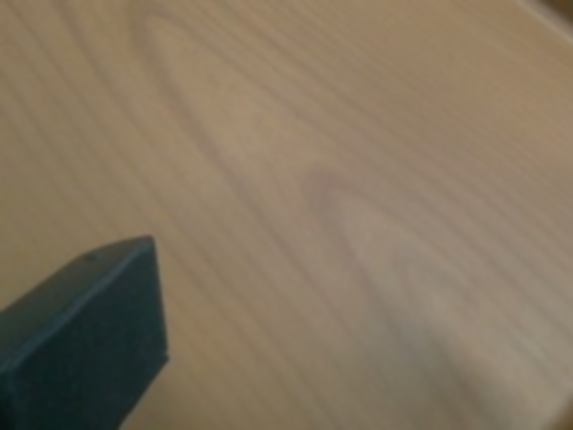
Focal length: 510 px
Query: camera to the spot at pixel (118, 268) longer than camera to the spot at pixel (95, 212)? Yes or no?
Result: No
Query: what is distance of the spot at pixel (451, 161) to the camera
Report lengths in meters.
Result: Around 0.167 meters
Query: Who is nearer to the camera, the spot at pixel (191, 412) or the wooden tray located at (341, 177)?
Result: The spot at pixel (191, 412)
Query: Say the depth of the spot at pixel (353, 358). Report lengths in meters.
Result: Around 0.146 meters
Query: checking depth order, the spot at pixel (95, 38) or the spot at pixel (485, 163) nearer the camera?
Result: The spot at pixel (485, 163)
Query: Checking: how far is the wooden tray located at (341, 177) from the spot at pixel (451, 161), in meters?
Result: Around 0.038 meters
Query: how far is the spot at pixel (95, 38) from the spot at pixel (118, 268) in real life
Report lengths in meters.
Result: Around 0.143 meters
